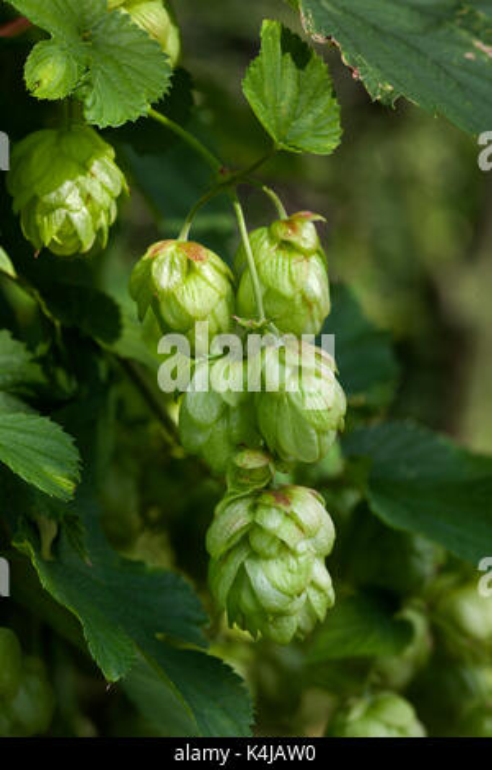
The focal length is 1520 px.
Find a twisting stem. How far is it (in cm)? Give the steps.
Position in the image: (248, 256)
Endpoints: (235, 194), (263, 320)
Size in the image = √((263 - 235)² + (320 - 194)²) = 129 px
Actual size ≈ 2.9 cm
Distance = focal length · actual size / size in the image = 1520 · 2.9 / 129 = 34.2 cm
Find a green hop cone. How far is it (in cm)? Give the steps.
Position in the image: (273, 561)
Endpoints: (268, 490), (277, 643)
Size in the image = √((277 - 268)² + (643 - 490)²) = 153 px
Actual size ≈ 3.4 cm
Distance = focal length · actual size / size in the image = 1520 · 3.4 / 153 = 33.8 cm
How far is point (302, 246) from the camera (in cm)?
34.5
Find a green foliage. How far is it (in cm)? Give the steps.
Position in the image: (292, 94)
Endpoints: (263, 23), (320, 154)
Size in the image = √((320 - 263)² + (154 - 23)²) = 143 px
Actual size ≈ 3.3 cm
Distance = focal length · actual size / size in the image = 1520 · 3.3 / 143 = 35.1 cm
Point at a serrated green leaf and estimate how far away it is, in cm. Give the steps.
Position in the image: (145, 629)
Endpoints: (28, 538), (243, 734)
Size in the image = √((243 - 28)² + (734 - 538)²) = 291 px
Actual size ≈ 7.4 cm
Distance = focal length · actual size / size in the image = 1520 · 7.4 / 291 = 38.7 cm
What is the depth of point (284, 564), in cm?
33.4
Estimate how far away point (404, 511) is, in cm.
44.9
